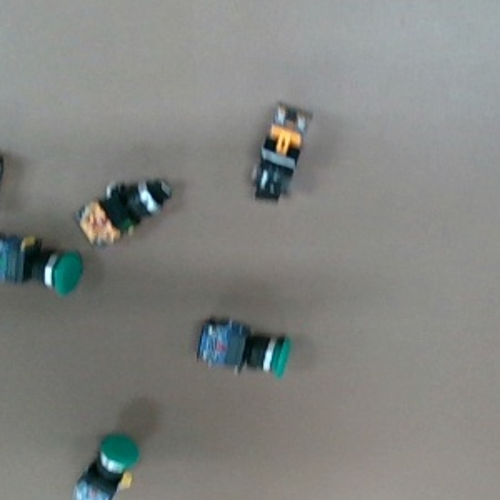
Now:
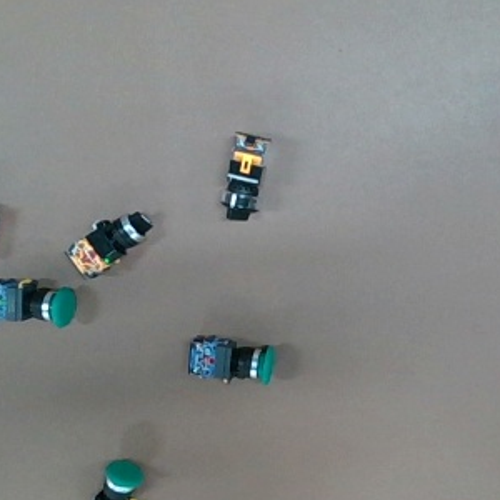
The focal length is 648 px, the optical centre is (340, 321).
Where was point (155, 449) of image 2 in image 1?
[154, 426]
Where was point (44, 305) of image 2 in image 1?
[47, 269]
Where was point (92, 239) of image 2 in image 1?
[105, 204]
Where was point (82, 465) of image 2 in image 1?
[76, 435]
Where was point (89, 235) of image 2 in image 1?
[101, 200]
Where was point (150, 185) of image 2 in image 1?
[174, 150]
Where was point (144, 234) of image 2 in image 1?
[161, 203]
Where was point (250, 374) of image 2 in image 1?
[263, 364]
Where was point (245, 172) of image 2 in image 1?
[281, 151]
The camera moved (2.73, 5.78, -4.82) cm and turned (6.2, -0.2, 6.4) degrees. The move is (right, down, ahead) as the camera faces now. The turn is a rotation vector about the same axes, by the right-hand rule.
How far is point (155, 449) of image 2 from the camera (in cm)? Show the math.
Match in image 1: (154, 426)
Lens distortion: small
With the camera's turn undone = (154, 426) rotated by (-6.2, 0.2, -6.4) degrees = (169, 520)
Shift in y = 520 - 449 = 71 px
Pixels from centre = 520 - 321 = 199 px
Depth = (focal length * move down - pixels from centre * move ahead) / shift = (648 * 5.78 - 199 * (-4.82)) / 71 = (3745.44 - (-959.18)) / 71 = 4704.62 / 71 = 66.3 cm
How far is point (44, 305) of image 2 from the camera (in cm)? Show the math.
Match in image 1: (47, 269)
Lens distortion: small
With the camera's turn undone = (47, 269) rotated by (-6.2, 0.2, -6.4) degrees = (50, 372)
Shift in y = 372 - 305 = 67 px
Pixels from centre = 372 - 321 = 51 px
Depth = (focal length * move down - pixels from centre * move ahead) / shift = (648 * 5.78 - 51 * (-4.82)) / 67 = (3745.44 - (-245.82)) / 67 = 3991.26 / 67 = 59.6 cm
